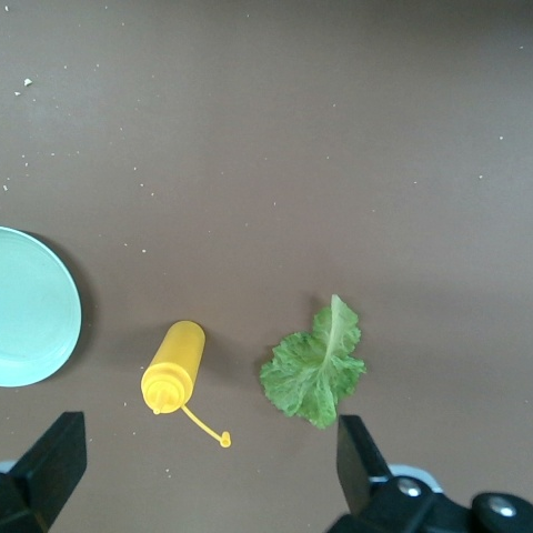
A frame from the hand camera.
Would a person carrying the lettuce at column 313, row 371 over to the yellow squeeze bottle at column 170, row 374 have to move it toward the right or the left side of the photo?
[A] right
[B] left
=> [B] left
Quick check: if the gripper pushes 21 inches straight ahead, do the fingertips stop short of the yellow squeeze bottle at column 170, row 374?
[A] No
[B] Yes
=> [A] No
